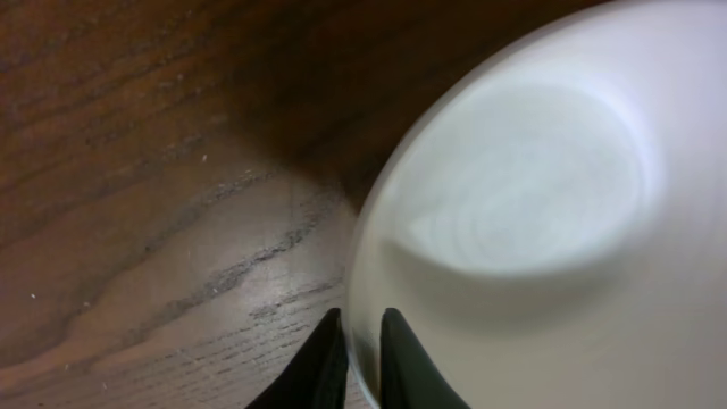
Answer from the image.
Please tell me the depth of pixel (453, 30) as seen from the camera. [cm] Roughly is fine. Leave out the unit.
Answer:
10
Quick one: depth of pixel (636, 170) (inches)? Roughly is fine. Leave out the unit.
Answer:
5
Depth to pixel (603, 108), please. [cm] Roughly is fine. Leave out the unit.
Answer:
11
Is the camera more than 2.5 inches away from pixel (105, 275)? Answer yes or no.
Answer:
yes
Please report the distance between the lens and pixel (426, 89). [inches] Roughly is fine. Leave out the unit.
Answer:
4
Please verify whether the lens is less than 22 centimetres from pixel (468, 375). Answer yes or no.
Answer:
yes
